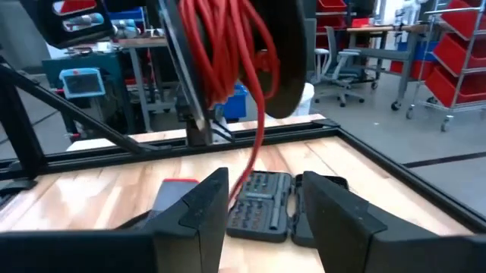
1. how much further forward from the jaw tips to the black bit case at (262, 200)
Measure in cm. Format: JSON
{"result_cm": 24.0}
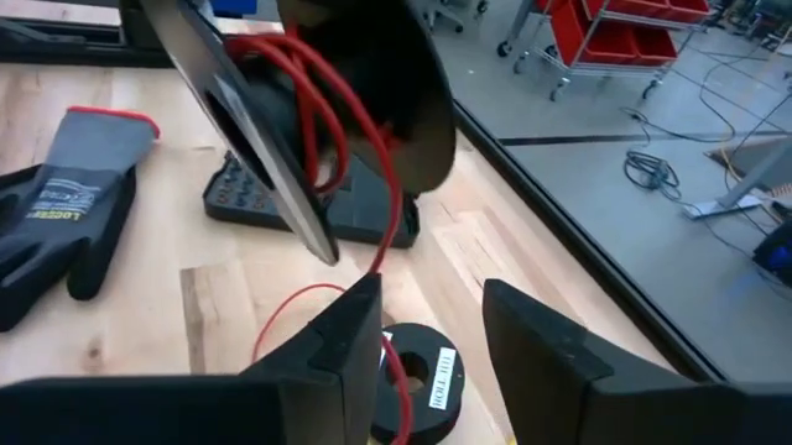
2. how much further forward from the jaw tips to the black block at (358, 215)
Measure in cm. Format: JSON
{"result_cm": 25.7}
